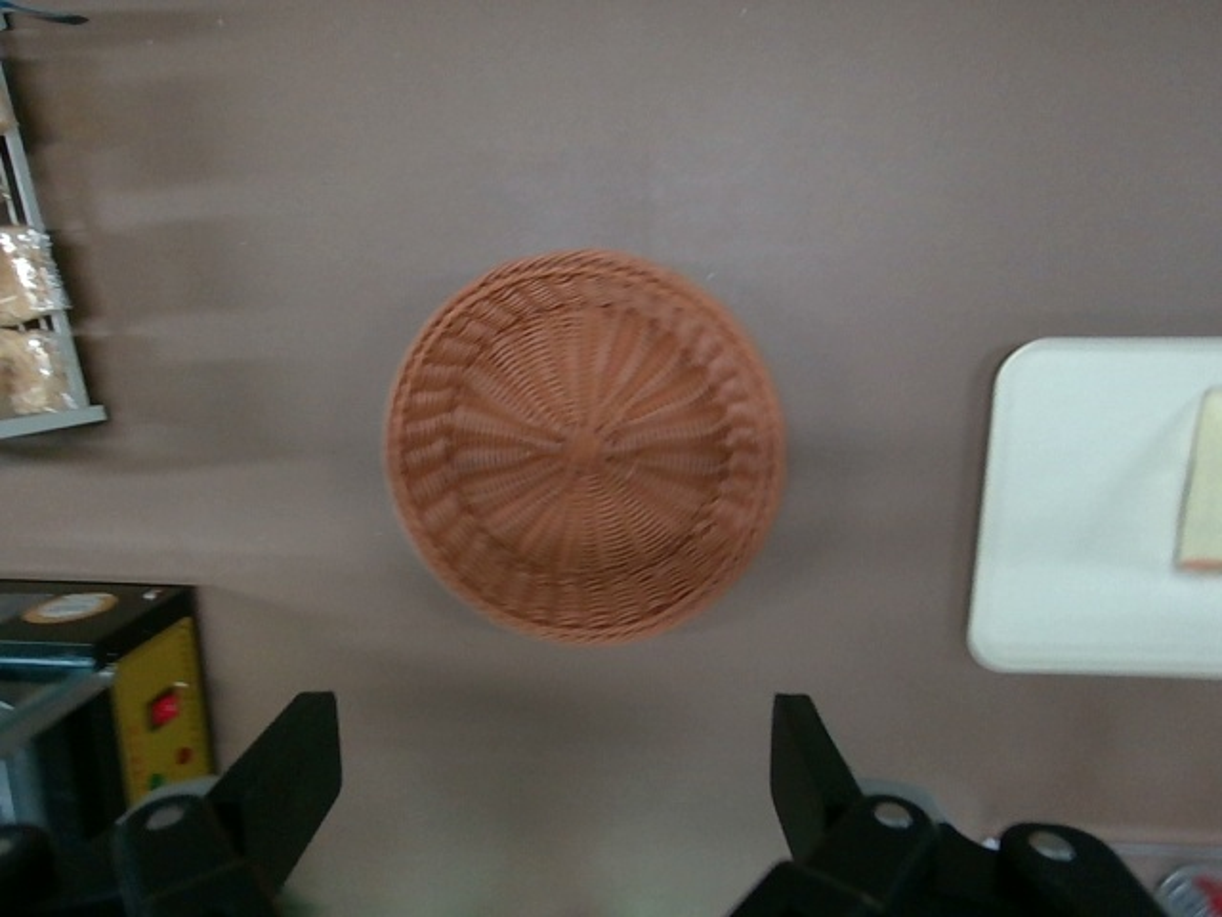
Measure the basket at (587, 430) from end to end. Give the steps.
True size ≈ 29.1 cm
Edges: (386, 447), (783, 447)
Size in the image = 783 - 386 = 397 px
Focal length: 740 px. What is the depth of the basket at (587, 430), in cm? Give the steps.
Distance from the camera = focal length * true size / size in the image = 740 * 29.1 / 397 = 54.2 cm
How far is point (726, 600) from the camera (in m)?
0.615
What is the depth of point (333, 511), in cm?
62.5
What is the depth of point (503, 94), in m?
0.545
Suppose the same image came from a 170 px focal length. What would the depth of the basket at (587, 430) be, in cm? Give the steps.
Distance from the camera = focal length * true size / size in the image = 170 * 29.1 / 397 = 12.5 cm
